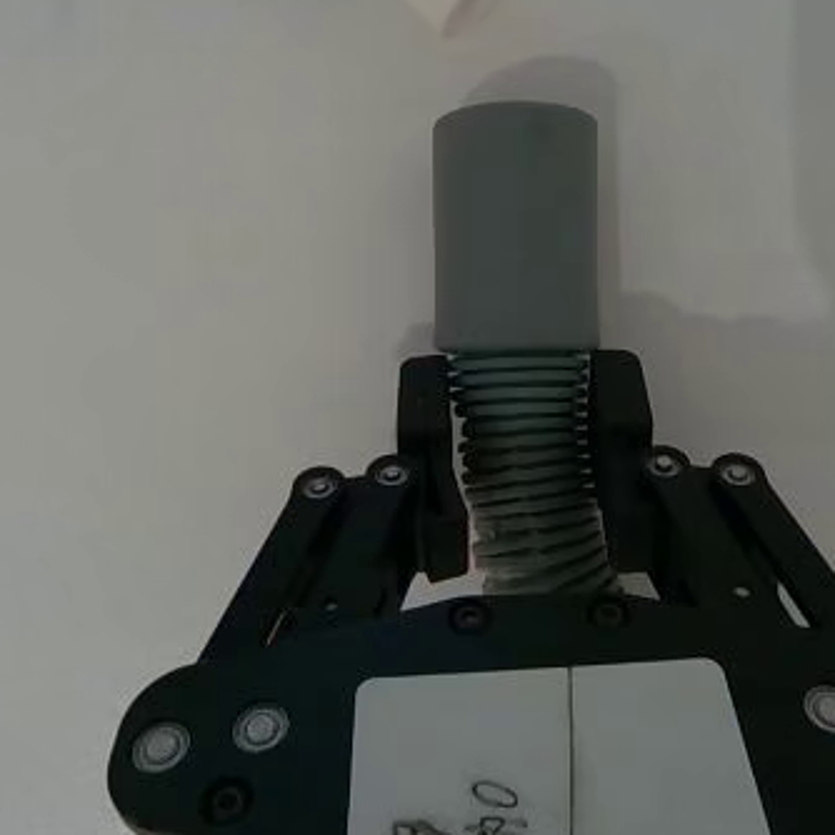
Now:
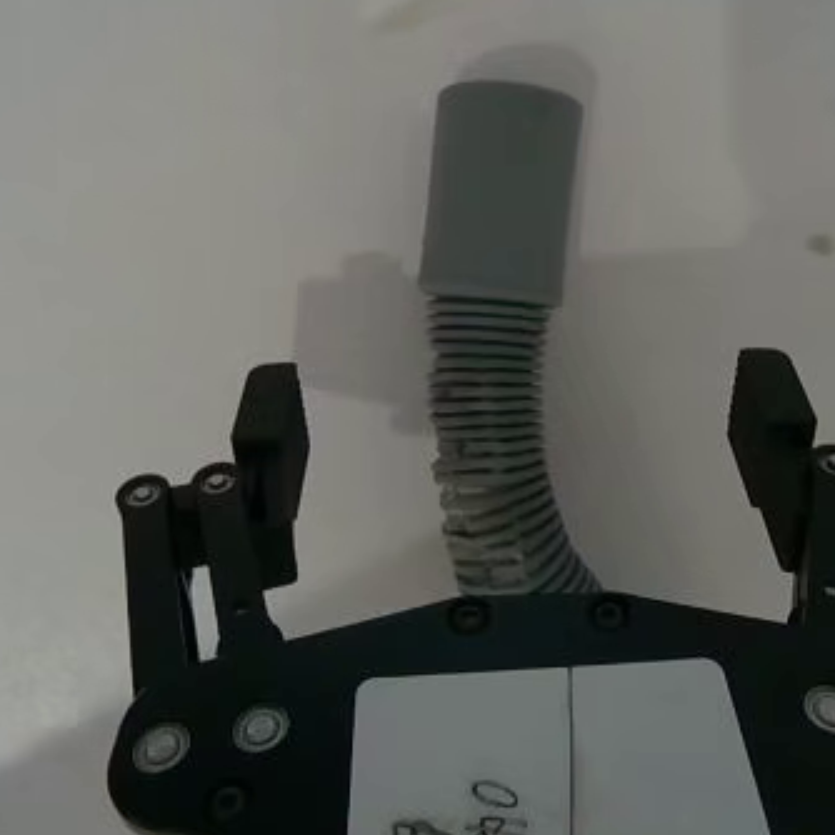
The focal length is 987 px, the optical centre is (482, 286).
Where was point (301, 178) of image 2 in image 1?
[312, 241]
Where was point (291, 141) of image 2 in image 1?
[296, 202]
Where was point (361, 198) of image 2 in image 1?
[379, 253]
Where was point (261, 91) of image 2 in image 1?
[257, 152]
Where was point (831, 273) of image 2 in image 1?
out of view
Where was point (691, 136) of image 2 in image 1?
[744, 125]
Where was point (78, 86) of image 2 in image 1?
[71, 178]
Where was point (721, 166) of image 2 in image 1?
[785, 154]
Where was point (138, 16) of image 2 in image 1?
[122, 94]
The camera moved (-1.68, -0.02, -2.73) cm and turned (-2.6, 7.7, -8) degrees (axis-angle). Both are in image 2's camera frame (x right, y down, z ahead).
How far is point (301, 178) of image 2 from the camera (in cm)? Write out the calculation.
Same point in image 1: (312, 241)
Lens distortion: small
With the camera's turn undone = (312, 241) rotated by (2.6, -7.7, 8) degrees = (182, 160)
Parallax in x = 182 − 301 = -119 px
Pixels from centre = 182 − 482 = -300 px
Depth = (focal length × move right − pixels from centre × move ahead) ÷ parallax = (987 × (-1.68) − (-300) × (-2.73)) ÷ (-119) = (-1658.16 − 819) ÷ (-119) = -2477.16 ÷ (-119) = 20.8 cm
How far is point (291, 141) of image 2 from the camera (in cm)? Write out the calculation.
Same point in image 1: (296, 202)
Lens distortion: small
With the camera's turn undone = (296, 202) rotated by (2.6, -7.7, 8) degrees = (171, 117)
Parallax in x = 171 − 291 = -120 px
Pixels from centre = 171 − 482 = -311 px
Depth = (focal length × move right − pixels from centre × move ahead) ÷ parallax = (987 × (-1.68) − (-311) × (-2.73)) ÷ (-120) = (-1658.16 − 849.03) ÷ (-120) = -2507.19 ÷ (-120) = 20.9 cm
